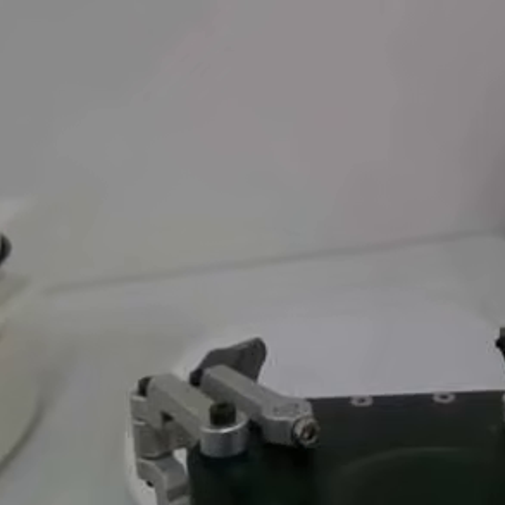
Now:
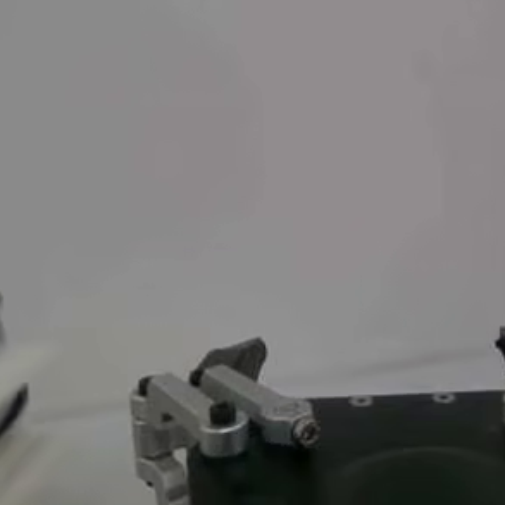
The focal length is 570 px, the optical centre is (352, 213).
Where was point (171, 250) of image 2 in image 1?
[136, 141]
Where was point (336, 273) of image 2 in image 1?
[290, 166]
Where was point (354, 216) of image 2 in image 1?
[306, 113]
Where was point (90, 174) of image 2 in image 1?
[57, 66]
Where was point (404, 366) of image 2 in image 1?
[349, 252]
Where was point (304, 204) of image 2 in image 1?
[260, 101]
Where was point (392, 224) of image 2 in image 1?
[341, 123]
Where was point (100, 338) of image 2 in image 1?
[71, 221]
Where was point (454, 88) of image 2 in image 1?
out of view
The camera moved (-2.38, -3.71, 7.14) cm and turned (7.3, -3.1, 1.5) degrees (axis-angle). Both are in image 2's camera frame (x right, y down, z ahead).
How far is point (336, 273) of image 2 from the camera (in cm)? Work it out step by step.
In image 1: (290, 166)
Lens distortion: small
With the camera's turn undone = (290, 166) rotated by (-7.3, 3.1, -1.5) degrees = (321, 240)
Shift in y = 240 - 273 = -33 px
Pixels from centre = 240 - 213 = 27 px
Depth = (focal length × move down - pixels from centre × move ahead) / shift = (570 × (-3.71) - 27 × 7.14) / (-33) = (-2114.7 - 192.78) / (-33) = -2307.48 / (-33) = 69.9 cm
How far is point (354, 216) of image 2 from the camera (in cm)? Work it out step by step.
In image 1: (306, 113)
Lens distortion: small
With the camera's turn undone = (306, 113) rotated by (-7.3, 3.1, -1.5) degrees = (336, 188)
Shift in y = 188 - 216 = -28 px
Pixels from centre = 188 - 213 = -25 px
Depth = (focal length × move down - pixels from centre × move ahead) / shift = (570 × (-3.71) - (-25) × 7.14) / (-28) = (-2114.7 - (-178.5)) / (-28) = -1936.2 / (-28) = 69.2 cm
